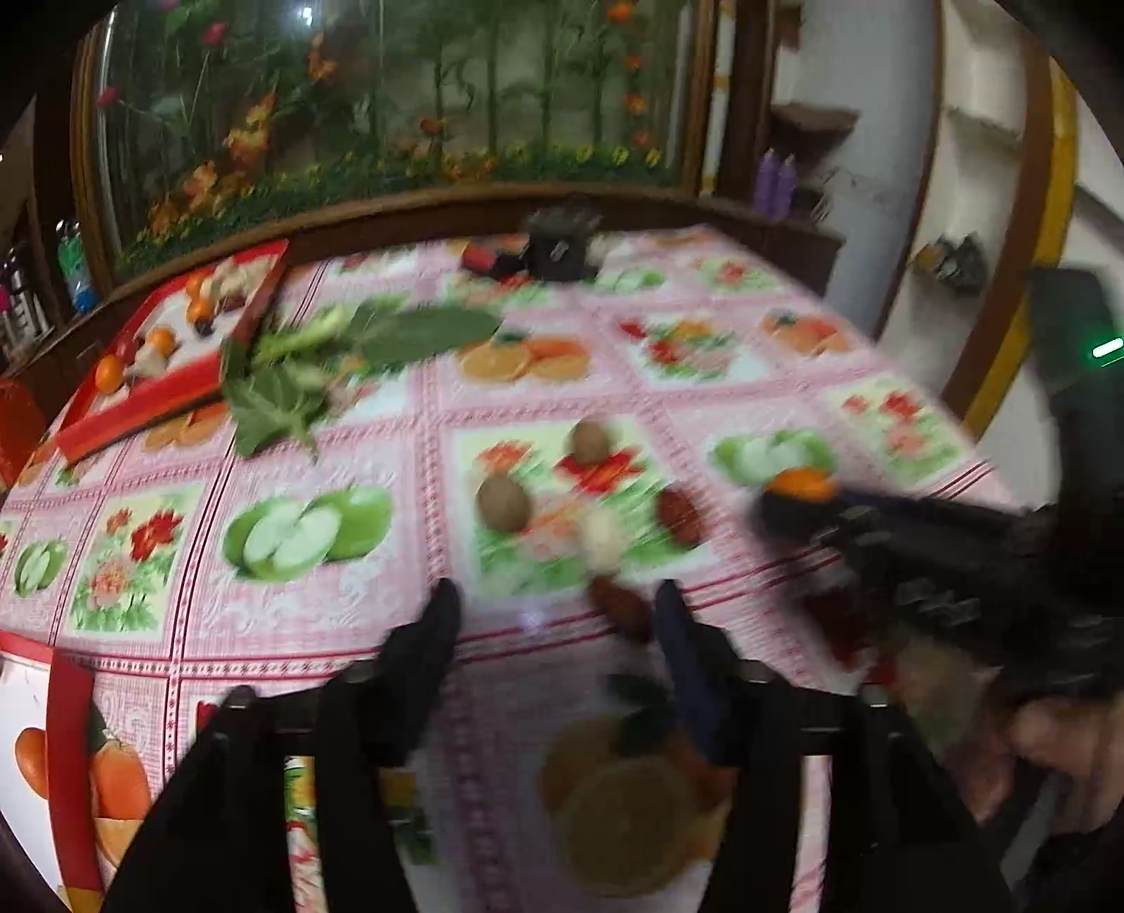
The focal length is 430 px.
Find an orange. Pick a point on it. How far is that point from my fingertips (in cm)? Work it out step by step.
Where the fingertips would meet: at (556, 588), depth ≈ 13.1 cm
Orange: at (493, 362), depth ≈ 26.3 cm
Forward = object depth - fingertip depth = 26.3 - 13.1 = 13.2 cm
Right of the fingertips ≈ -4.0 cm
Down from the fingertips ≈ -10.5 cm
Total distance = √(forward² + right² + down²) = √(13.2² + (-4.0)² + (-10.5)²) = 17.3 cm
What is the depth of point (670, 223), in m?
1.089
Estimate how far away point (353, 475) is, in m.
0.190
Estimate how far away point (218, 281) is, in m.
0.319
